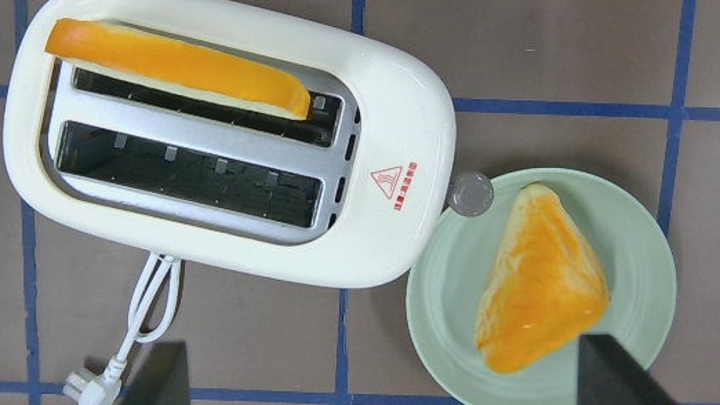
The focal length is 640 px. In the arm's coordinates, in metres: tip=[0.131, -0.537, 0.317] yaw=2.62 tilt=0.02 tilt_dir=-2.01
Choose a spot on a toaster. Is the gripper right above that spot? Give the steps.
Toaster: pixel (326, 199)
Where the gripper would land: (356, 208)
Gap right in the picture ≈ -0.015 m
Gap up in the picture ≈ 0.004 m
Picture right, in the arm's axes = (cos(yaw), sin(yaw)) = (cos(2.62), sin(2.62)) = (-0.867, 0.498)
Picture up, in the arm's axes = (-sin(yaw), cos(yaw)) = (-0.498, -0.867)
Move = gap right × picture right + gap up × picture up = -0.015 × (-0.867, 0.498) + 0.004 × (-0.498, -0.867) = (0.011, -0.011) m
Target = tip + move = (0.131, -0.537) + (0.011, -0.011) = (0.142, -0.548) m
Distance to move = √(0.011² + (-0.011)²) = 0.016 m
Lined up (within 0.02 m)? 0.016 < 0.02, so yes
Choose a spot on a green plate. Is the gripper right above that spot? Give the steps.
Green plate: pixel (446, 281)
Where the gripper would land: (356, 208)
Gap right in the picture ≈ 0.073 m
Gap up in the picture ≈ -0.097 m
Picture right, in the arm's axes = (cos(yaw), sin(yaw)) = (cos(2.62), sin(2.62)) = (-0.867, 0.498)
Picture up, in the arm's axes = (-sin(yaw), cos(yaw)) = (-0.498, -0.867)
Move = gap right × picture right + gap up × picture up = 0.073 × (-0.867, 0.498) + (-0.097) × (-0.498, -0.867) = (-0.015, 0.120) m
Target = tip + move = (0.131, -0.537) + (-0.015, 0.120) = (0.116, -0.417) m
Distance to move = √((-0.015)² + 0.120²) = 0.121 m
Lined up (within 0.02 m)? 0.121 ≥ 0.02, so no
